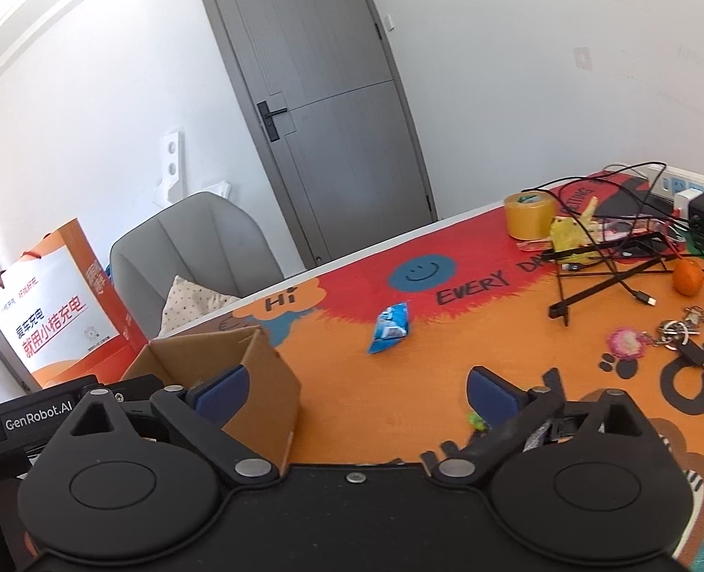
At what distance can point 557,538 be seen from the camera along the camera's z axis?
1.34 inches

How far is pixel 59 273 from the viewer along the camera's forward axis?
1.205ft

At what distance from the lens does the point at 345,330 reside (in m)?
0.420

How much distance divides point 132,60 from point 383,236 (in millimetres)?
1895

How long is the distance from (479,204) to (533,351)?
133.0 cm

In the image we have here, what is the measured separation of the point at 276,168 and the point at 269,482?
1938 millimetres

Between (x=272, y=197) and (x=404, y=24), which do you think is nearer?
(x=404, y=24)

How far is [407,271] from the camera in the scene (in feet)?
1.608

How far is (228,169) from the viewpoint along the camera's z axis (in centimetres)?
176.0

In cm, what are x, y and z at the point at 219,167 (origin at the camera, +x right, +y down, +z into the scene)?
(-73.4, -65.4, 174.5)

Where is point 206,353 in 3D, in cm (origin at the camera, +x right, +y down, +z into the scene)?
(-14.3, 6.6, 31.5)

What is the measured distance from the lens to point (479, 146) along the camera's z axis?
1251 millimetres

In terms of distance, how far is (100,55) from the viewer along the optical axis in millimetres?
1246

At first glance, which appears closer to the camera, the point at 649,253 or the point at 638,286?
the point at 638,286

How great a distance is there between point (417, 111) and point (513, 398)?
1900 millimetres

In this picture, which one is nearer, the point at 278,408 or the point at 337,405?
the point at 278,408

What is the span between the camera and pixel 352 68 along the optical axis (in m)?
1.642
